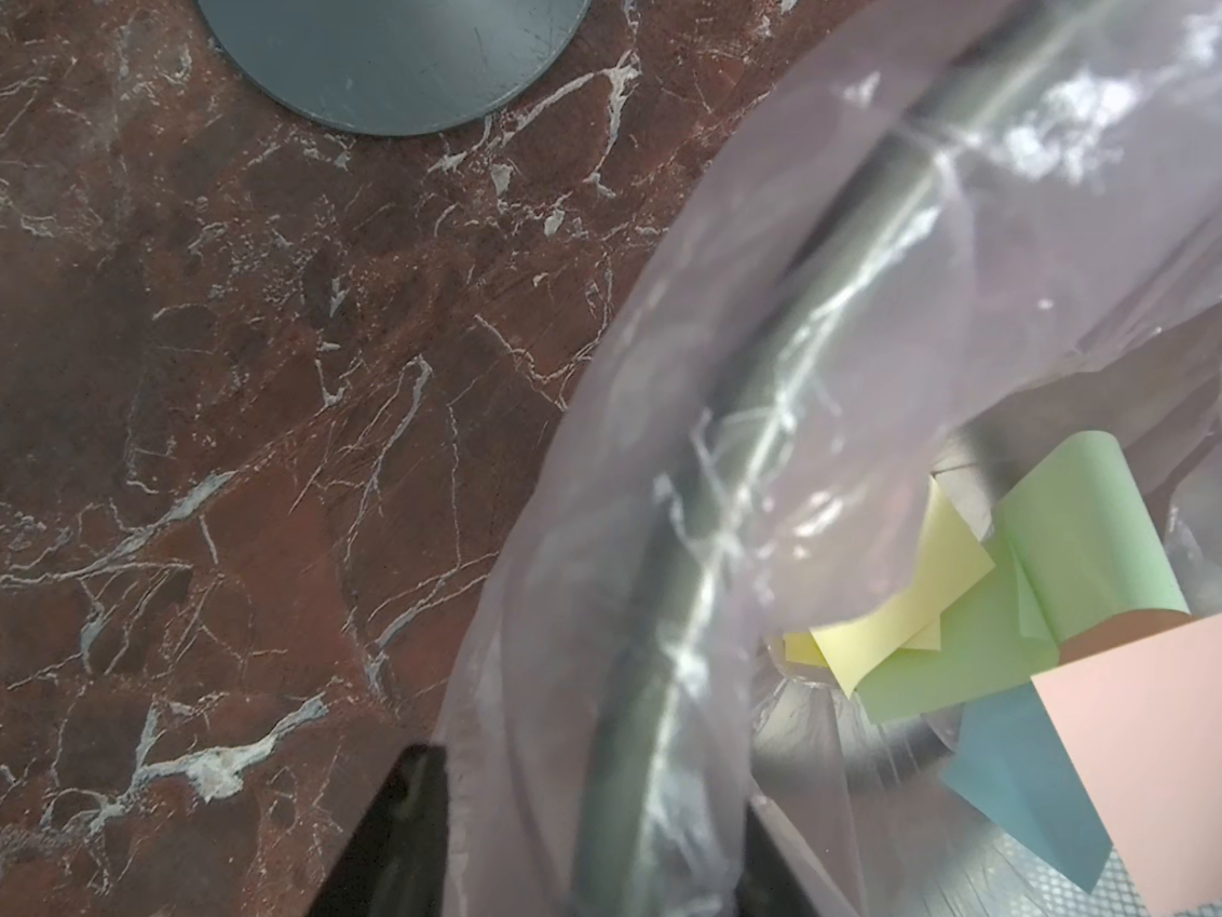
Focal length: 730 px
the green note near <1071, 518> est. width (centimetres):
4
